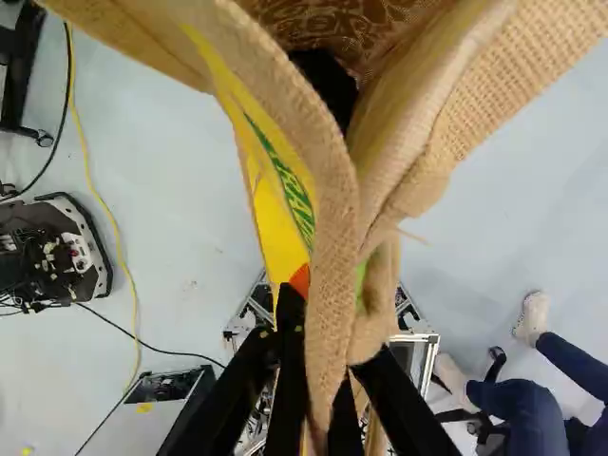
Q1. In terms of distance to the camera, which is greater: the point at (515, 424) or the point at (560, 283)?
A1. The point at (560, 283)

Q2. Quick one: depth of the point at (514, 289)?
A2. Approximately 112.7 cm

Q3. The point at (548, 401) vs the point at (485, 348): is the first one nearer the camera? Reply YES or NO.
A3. YES

